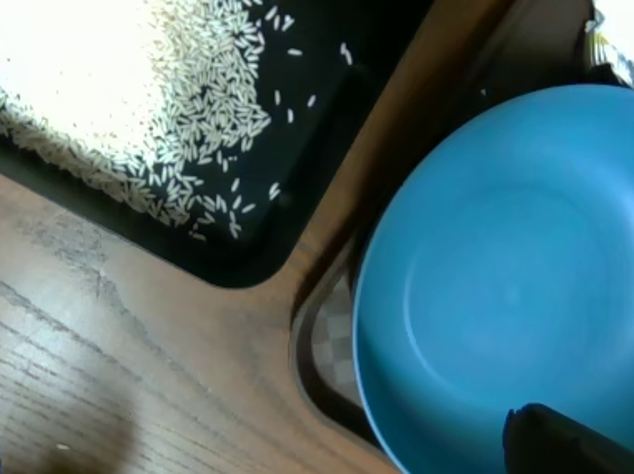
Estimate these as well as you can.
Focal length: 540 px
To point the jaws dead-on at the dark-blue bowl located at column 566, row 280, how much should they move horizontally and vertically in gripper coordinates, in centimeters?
17.0 cm right, then 6.9 cm down
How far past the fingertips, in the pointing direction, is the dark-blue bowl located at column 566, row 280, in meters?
approximately 0.178 m
